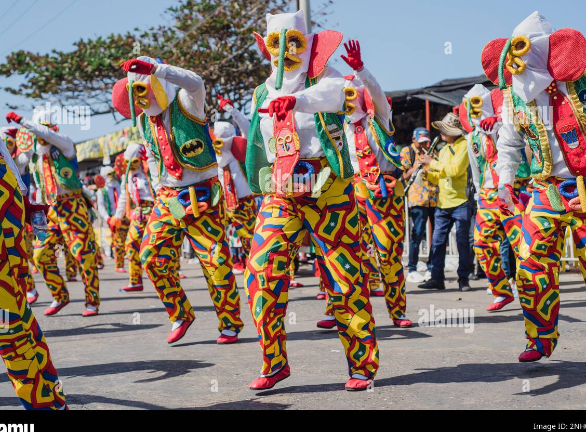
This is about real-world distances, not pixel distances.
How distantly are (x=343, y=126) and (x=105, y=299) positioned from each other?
6516mm

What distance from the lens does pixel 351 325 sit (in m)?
4.59

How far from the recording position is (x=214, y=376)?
5152 millimetres

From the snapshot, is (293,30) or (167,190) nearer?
(293,30)

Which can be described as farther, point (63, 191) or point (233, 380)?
point (63, 191)

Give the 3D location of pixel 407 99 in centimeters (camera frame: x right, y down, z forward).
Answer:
(205, -210, 1394)

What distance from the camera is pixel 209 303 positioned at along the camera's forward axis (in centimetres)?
932

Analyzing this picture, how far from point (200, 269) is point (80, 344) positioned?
25.9 feet

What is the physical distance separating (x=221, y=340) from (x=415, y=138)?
4763mm

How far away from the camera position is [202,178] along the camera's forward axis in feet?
21.1

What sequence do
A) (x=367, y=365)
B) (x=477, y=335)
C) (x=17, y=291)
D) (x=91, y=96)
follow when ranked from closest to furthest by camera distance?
1. (x=17, y=291)
2. (x=367, y=365)
3. (x=477, y=335)
4. (x=91, y=96)

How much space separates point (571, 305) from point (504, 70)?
379 cm

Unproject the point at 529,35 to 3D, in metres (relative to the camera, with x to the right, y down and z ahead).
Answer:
(1.47, -1.12, 4.82)

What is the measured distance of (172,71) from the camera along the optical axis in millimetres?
5661

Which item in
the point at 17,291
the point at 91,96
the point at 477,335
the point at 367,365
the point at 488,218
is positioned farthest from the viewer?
the point at 91,96

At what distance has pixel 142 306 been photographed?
9512 millimetres

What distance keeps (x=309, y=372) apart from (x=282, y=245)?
1034 millimetres

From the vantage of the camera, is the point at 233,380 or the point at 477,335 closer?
the point at 233,380

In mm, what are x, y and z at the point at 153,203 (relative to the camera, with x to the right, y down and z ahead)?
(-2075, -193, 11538)

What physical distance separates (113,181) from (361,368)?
11.8 meters

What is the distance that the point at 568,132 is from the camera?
4.74 m

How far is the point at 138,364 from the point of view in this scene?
18.6 feet

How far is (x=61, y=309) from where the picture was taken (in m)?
9.55
